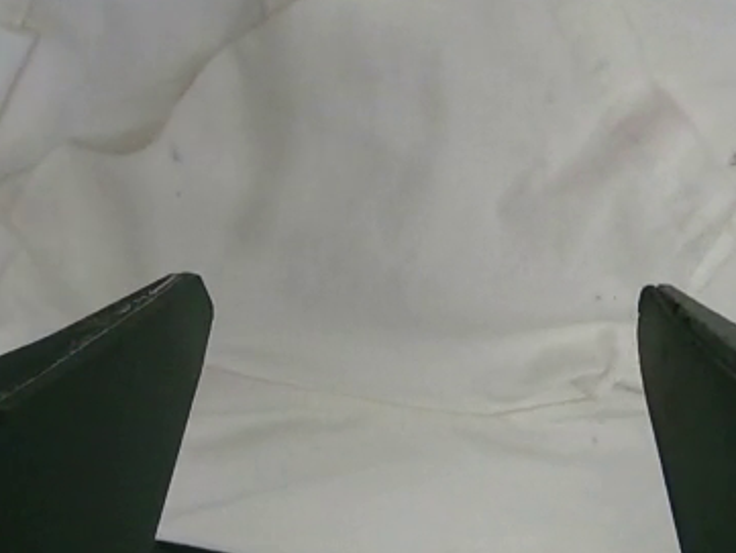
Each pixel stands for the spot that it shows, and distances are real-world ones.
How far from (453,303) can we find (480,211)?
0.112 ft

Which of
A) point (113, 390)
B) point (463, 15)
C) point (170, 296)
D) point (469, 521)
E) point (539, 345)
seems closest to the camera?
point (113, 390)

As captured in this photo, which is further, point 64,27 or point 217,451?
point 217,451

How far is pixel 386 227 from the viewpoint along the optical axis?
0.256 metres

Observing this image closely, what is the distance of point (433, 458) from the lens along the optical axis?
30.5 cm

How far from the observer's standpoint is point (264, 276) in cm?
25.5

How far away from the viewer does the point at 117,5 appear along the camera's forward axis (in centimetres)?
20.9

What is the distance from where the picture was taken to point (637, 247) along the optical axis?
28.4 centimetres

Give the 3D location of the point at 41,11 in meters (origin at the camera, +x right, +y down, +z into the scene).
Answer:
(-0.082, -0.067, 0.206)

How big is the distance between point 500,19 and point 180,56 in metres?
0.093

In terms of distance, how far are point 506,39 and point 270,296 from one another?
0.109 metres

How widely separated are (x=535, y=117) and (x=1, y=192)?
0.516 ft

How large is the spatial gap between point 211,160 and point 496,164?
0.292 feet

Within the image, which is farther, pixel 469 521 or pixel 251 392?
pixel 469 521

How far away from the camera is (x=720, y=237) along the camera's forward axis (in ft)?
0.956

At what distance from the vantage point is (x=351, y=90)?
9.21 inches

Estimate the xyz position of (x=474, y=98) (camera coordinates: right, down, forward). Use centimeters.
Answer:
(3.3, -5.5, 24.3)

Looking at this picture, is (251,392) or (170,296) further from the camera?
(251,392)

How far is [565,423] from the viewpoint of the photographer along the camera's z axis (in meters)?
0.315

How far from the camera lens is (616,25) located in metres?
0.243

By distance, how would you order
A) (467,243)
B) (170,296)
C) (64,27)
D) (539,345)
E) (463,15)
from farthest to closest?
(539,345) → (467,243) → (463,15) → (64,27) → (170,296)

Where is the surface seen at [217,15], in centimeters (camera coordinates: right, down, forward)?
(-4.1, -7.1, 21.6)

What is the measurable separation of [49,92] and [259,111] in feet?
0.180
